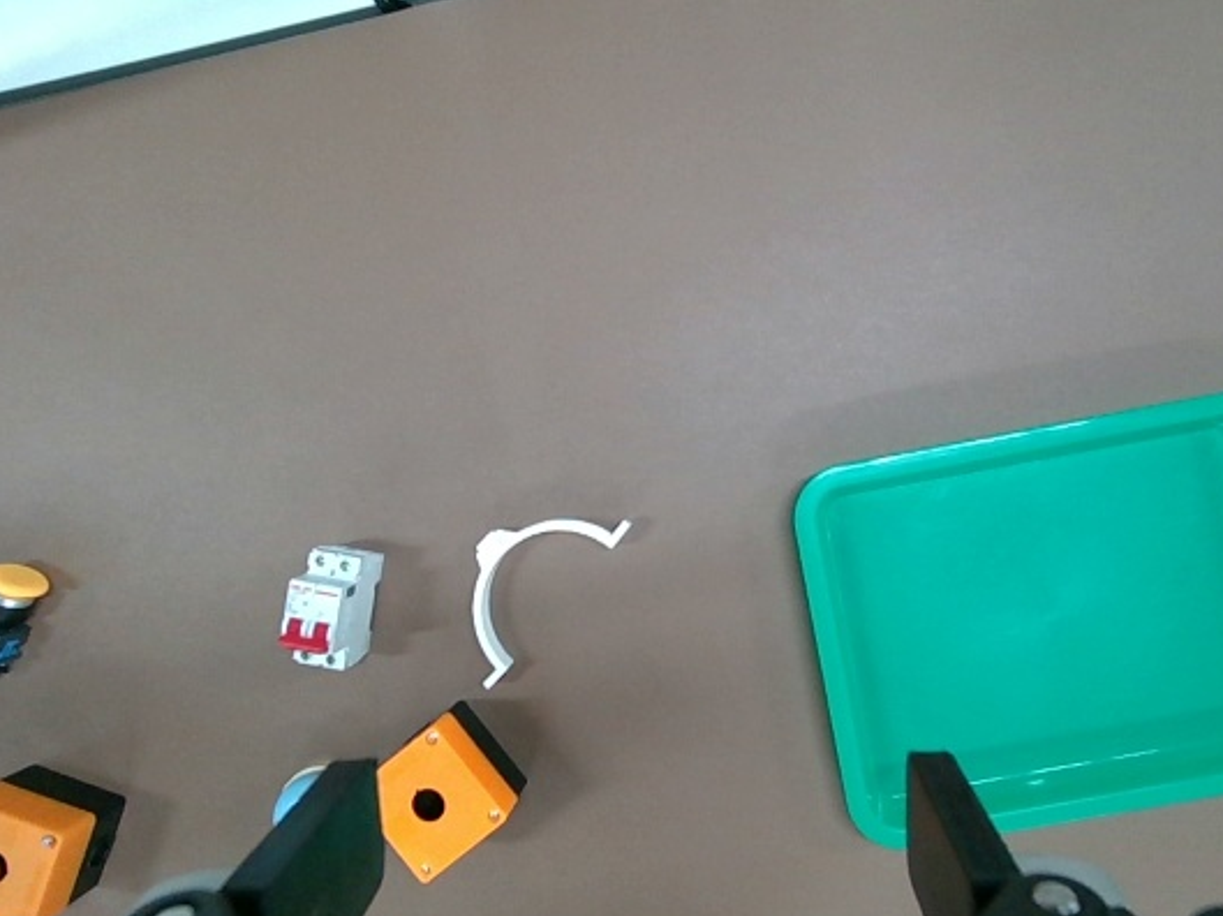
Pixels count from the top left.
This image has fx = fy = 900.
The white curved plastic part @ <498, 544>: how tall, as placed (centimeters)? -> approx. 2.0cm
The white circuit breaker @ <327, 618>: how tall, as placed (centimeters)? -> approx. 6.1cm
